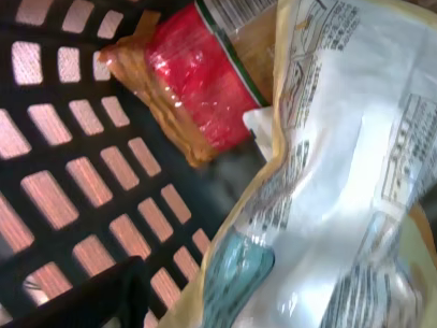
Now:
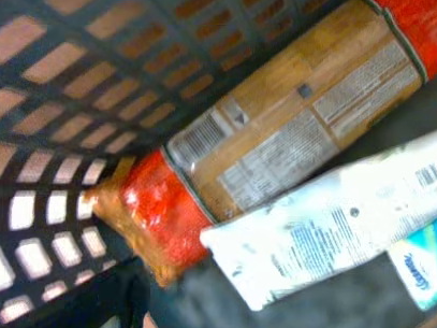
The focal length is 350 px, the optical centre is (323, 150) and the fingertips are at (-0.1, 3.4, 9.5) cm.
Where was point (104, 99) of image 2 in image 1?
out of view
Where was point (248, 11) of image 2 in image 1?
out of view
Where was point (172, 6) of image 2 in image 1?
out of view
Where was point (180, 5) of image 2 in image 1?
out of view
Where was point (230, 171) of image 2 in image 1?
[284, 43]
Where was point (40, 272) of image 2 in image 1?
[58, 141]
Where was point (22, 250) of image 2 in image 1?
[33, 116]
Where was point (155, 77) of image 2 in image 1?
out of view
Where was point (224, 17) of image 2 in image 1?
out of view
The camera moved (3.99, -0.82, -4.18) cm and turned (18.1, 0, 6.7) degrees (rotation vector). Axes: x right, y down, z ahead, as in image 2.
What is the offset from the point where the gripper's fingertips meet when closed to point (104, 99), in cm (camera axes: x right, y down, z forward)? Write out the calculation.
In image 1: out of view, so can't triangulate
Depth ≈ 20.7 cm
Right of the camera = (x − centre x) × depth / focal length = (104 − 323) × 20.7 / 350 = -13.0 cm
Down from the camera = (y − centre y) × depth / focal length = (99 − 150) × 20.7 / 350 = -3.0 cm
Offset = (right, down, depth) − fingertips = (-13.0, -3.0, 20.7) − (-0.1, 3.4, 9.5) = (-12.9, -6.4, 11.2) cm
Is that point where the fingertips would close? no
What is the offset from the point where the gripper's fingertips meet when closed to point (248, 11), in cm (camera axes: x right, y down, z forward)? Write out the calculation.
In image 1: out of view, so can't triangulate
Depth ≈ 22.2 cm
Right of the camera = (x − centre x) × depth / focal length = (248 − 323) × 22.2 / 350 = -4.8 cm
Down from the camera = (y − centre y) × depth / focal length = (11 − 150) × 22.2 / 350 = -8.8 cm
Offset = (right, down, depth) − fingertips = (-4.8, -8.8, 22.2) − (-0.1, 3.4, 9.5) = (-4.7, -12.2, 12.7) cm
Is that point where the fingertips would close? no
